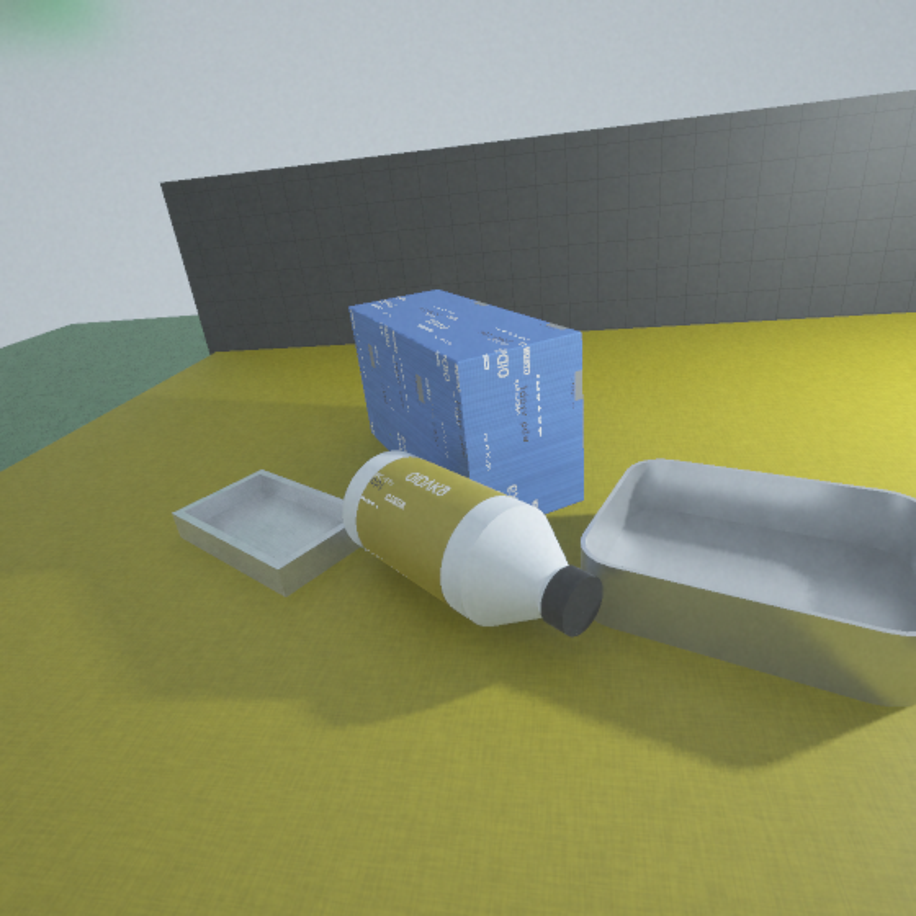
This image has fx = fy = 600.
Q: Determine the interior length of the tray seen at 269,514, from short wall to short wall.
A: ~11.6 centimeters
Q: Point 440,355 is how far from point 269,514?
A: ~18.4 centimeters
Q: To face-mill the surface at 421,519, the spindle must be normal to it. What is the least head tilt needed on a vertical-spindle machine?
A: ~43°
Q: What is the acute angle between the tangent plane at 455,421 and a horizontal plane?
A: ~90°
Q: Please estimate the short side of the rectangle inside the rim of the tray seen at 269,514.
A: ~6.4 centimeters
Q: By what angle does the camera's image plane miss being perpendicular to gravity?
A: ~64°
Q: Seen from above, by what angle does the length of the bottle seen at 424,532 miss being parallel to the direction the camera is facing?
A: ~39°
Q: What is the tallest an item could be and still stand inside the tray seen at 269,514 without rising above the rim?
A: ~1.5 centimeters
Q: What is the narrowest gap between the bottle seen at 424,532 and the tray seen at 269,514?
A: ~1.4 centimeters
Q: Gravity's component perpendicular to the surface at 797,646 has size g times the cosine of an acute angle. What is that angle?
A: ~90°
